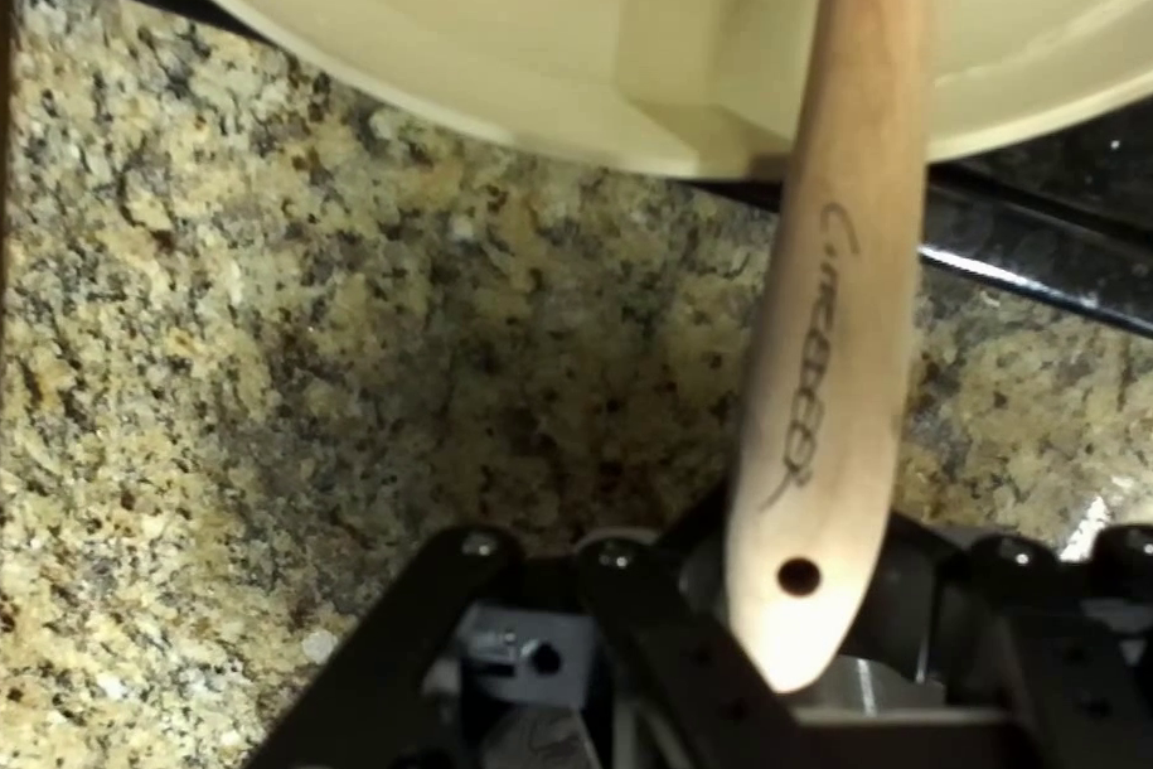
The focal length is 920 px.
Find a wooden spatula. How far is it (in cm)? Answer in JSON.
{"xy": [831, 353], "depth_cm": 12.4}
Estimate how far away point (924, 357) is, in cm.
28.0
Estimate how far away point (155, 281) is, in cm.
30.0
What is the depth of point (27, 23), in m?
0.273
